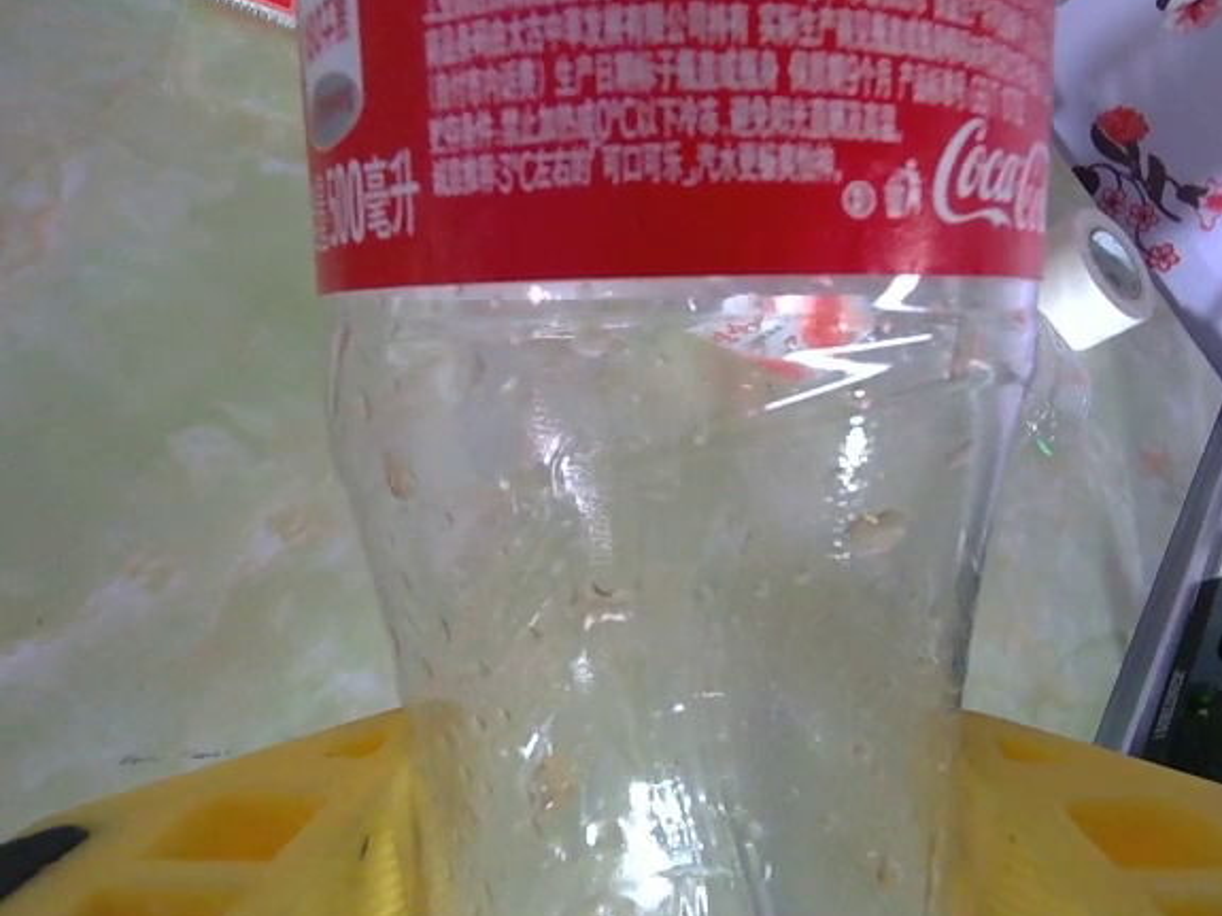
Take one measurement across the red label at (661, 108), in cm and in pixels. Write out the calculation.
Real span ≈ 6.2 cm
Endpoints: (307, 108), (1048, 108)
Span in the image = 1048 - 307 = 741 px
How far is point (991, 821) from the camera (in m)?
0.071
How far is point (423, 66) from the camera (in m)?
0.060
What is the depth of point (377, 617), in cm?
20.7
